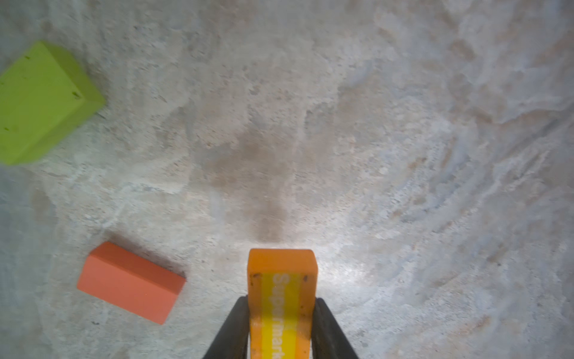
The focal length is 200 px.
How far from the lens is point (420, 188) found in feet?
0.448

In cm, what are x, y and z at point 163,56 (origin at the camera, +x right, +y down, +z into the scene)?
(-6.4, -7.0, 11.2)

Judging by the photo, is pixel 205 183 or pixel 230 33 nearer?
pixel 230 33

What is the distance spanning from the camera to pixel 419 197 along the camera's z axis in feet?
0.453

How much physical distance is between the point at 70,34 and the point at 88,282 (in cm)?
13.7

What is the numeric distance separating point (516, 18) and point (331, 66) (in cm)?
10.4

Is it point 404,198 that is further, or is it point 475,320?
point 475,320

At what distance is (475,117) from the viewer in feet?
0.411

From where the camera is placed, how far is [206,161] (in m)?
0.128

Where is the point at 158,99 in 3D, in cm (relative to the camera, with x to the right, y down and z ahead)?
(-7.0, -5.0, 11.7)

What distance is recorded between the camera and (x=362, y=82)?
0.118 metres

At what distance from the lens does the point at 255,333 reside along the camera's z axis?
0.289ft

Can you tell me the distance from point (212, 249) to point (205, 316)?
5.7 centimetres

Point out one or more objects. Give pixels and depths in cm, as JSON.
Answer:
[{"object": "red-orange block", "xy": [130, 283], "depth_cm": 13.2}, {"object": "lime green block", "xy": [40, 102], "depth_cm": 10.2}, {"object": "orange lettered block", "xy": [282, 264], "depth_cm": 8.2}]

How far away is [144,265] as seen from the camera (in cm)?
13.8

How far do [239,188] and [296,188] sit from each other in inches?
1.49

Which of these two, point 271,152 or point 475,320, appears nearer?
point 271,152

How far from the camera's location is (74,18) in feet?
0.348
